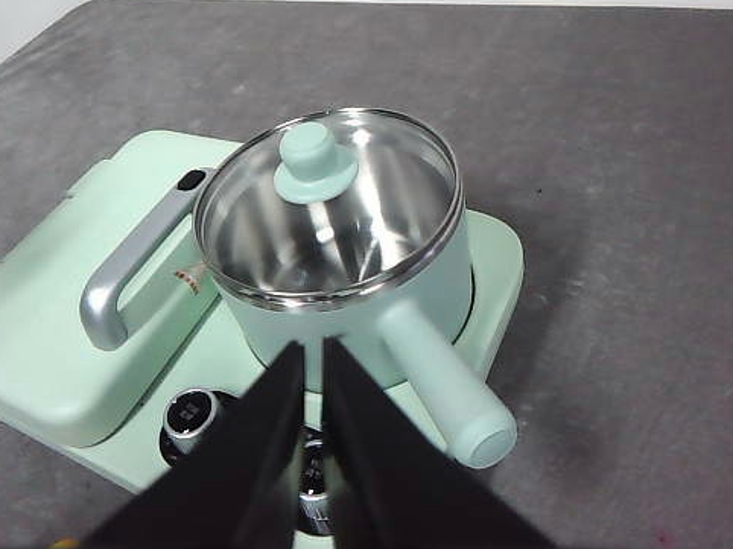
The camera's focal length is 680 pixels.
Need the left-right offset of the lid at 339,201 wrt the fingertips. (in centimeters) Tell me briefly. -> Should be 1.6 cm right.
How far must the end effector move forward until its tips are level with the lid at 339,201? (in centimeters) Tell me briefly. -> Approximately 24.3 cm.
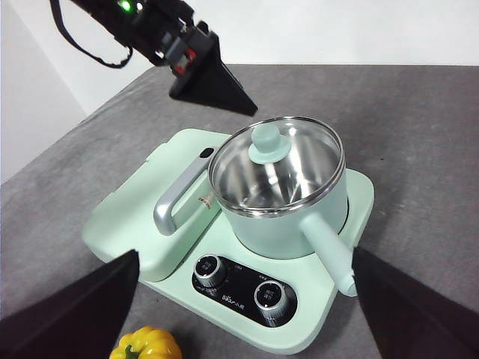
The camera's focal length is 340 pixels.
Need the left-right offset of the lid at 278,172 wrt the fingertips. (in centimeters) Tell me briefly. -> Should be 3.5 cm right.
How far must the end effector move forward until its tips are level with the lid at 278,172? (in centimeters) Tell me briefly. -> Approximately 23.5 cm.
